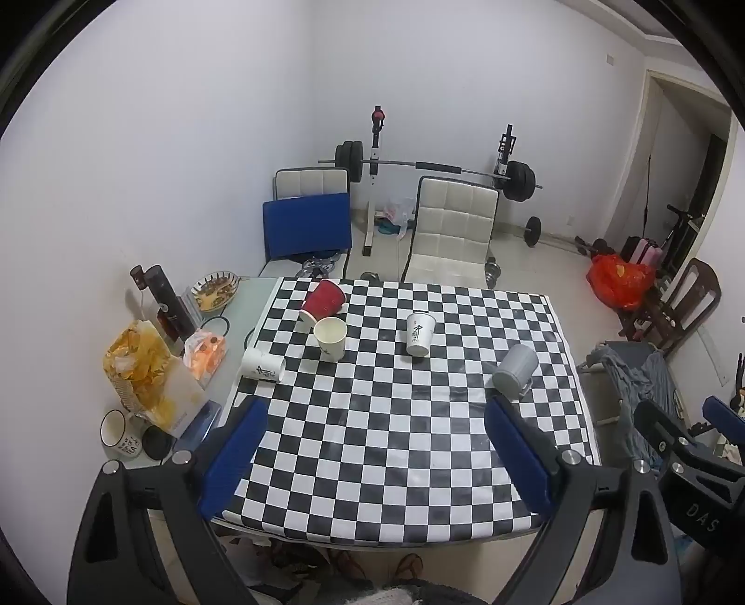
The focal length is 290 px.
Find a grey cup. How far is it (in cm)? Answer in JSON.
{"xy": [514, 374], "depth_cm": 56.1}
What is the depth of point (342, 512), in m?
0.434
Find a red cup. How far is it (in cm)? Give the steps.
Position in the image: (323, 301)
Endpoints: (305, 321), (339, 286)
Apparent size = √((339 − 305)² + (321 − 286)²) = 49 px
True size ≈ 12.7 cm
Depth = focal length × true size ÷ apparent size = 290 × 12.7 ÷ 49 = 75.2 cm
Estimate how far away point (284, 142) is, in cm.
139.1
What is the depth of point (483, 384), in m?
0.630
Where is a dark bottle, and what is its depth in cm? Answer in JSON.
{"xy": [168, 305], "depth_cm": 55.1}
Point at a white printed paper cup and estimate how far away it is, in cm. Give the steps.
Position in the image: (420, 333)
Endpoints: (419, 357), (421, 312)
Apparent size = √((421 − 419)² + (357 − 312)²) = 45 px
True size ≈ 10.7 cm
Depth = focal length × true size ÷ apparent size = 290 × 10.7 ÷ 45 = 69.0 cm
